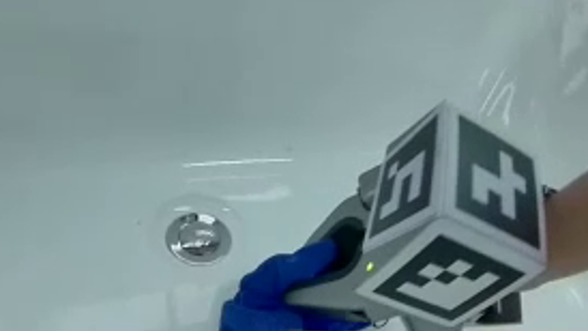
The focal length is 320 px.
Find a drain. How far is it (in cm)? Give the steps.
Location: (198, 239)
Edge pixels: (166, 238), (230, 238)
Span in the image = 230 - 166 = 64 px
Actual span ~ 6.4 cm
Depth = focal length * actual span / span in the image = 320 * 6.4 / 64 = 32.0 cm
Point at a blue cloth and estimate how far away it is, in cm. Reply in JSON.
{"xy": [260, 312], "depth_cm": 24.4}
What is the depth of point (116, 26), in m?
0.259
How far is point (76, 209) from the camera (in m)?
0.281
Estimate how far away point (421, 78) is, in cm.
46.6
